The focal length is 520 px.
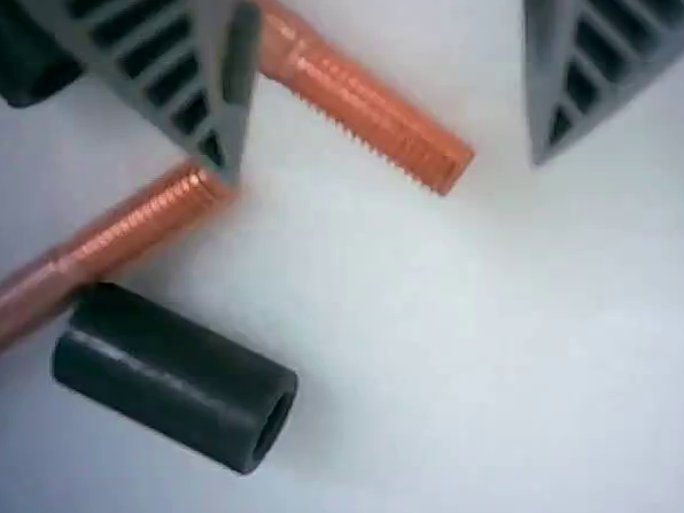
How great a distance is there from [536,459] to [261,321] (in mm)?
98

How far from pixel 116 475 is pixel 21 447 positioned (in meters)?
0.027

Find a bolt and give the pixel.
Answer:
[360, 103]

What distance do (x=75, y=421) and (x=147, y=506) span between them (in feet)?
0.105

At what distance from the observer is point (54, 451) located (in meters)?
0.148

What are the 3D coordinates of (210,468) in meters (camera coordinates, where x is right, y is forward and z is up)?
(-0.038, 0.152, -0.062)

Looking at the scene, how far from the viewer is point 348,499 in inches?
6.09

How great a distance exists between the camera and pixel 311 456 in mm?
158

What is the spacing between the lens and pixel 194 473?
0.150 metres

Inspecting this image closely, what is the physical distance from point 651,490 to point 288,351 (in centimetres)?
12.5

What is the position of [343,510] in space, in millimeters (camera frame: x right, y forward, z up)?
(1, 154, -75)

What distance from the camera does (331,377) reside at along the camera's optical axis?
0.546 ft

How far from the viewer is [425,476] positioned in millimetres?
160

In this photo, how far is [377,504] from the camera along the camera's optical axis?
0.156 m

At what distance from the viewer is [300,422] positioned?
158 millimetres
